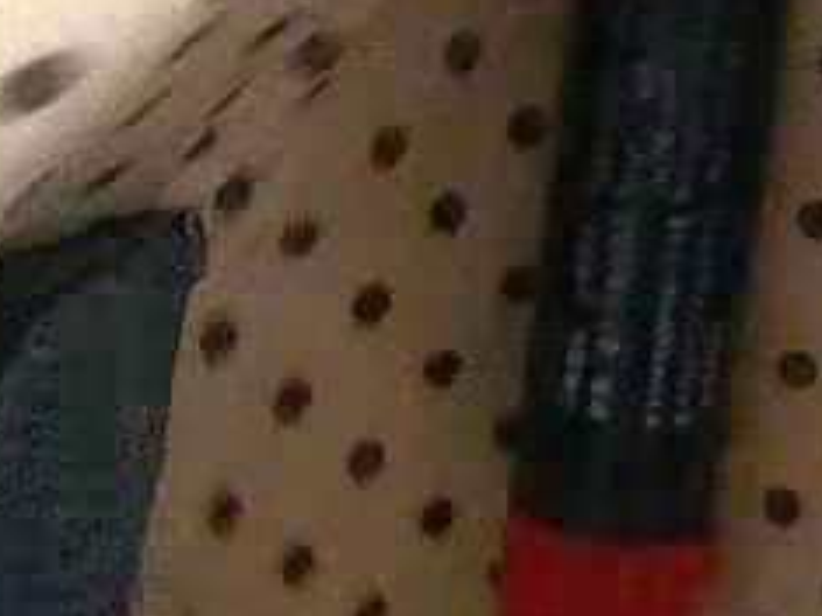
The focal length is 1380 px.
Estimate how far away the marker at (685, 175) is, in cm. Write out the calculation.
True size ≈ 1.9 cm
Edges: (557, 156), (758, 186)
Size in the image = √((758 - 557)² + (186 - 156)²) = 203 px
Distance from the camera = focal length × true size / size in the image = 1380 × 1.9 / 203 = 12.9 cm
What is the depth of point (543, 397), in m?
0.131
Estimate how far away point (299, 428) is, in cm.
13.9
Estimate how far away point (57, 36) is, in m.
0.071
